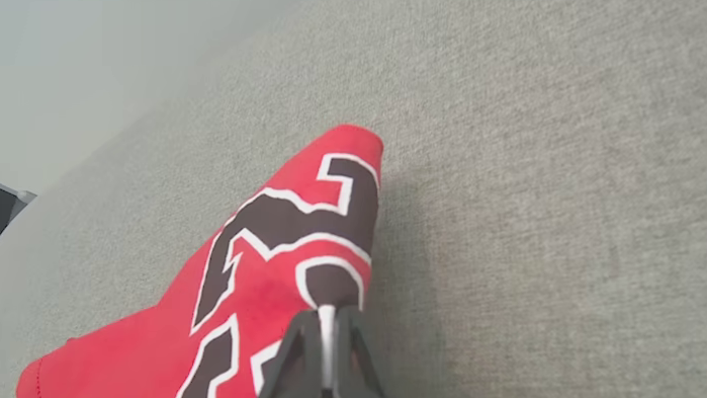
Q1. Please tell me the depth of the point at (506, 195) as seen from the camera. (Unit: meters)
A1. 0.153

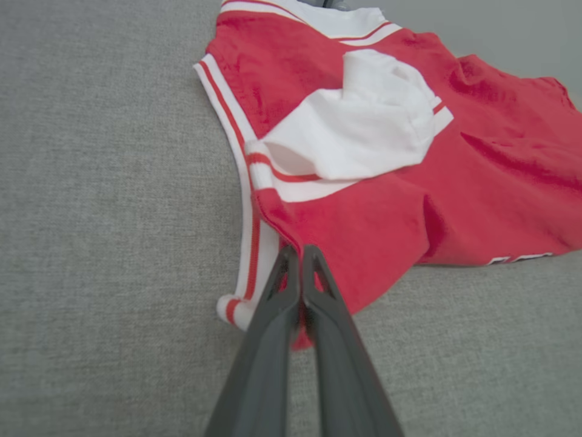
Q2. Please tell me the depth of the point at (506, 16) as seen from the camera. (Unit: meters)
A2. 0.589

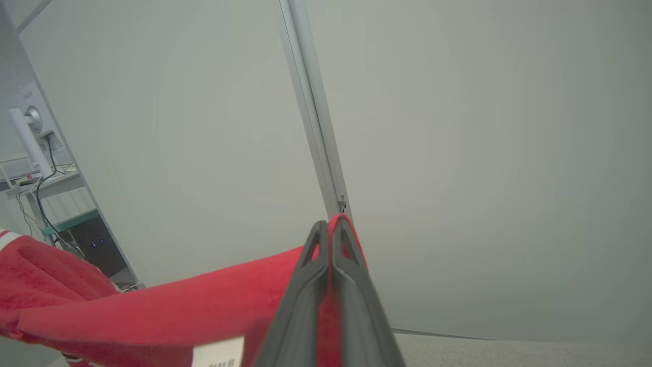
Q3. Please tell me the depth of the point at (556, 156) as seen from the camera. (Unit: meters)
A3. 0.452

